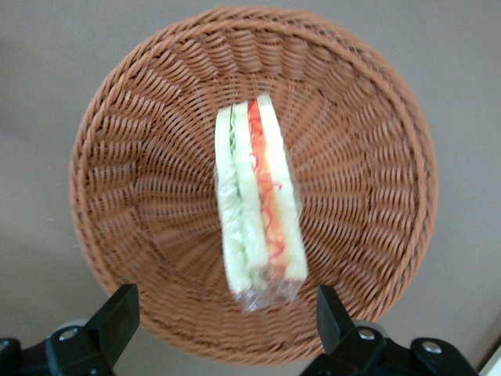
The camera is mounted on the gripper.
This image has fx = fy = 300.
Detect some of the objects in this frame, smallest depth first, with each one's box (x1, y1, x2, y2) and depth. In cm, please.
- wrapped sandwich: [214, 95, 308, 311], 17.4 cm
- brown wicker basket: [71, 8, 438, 364], 27.0 cm

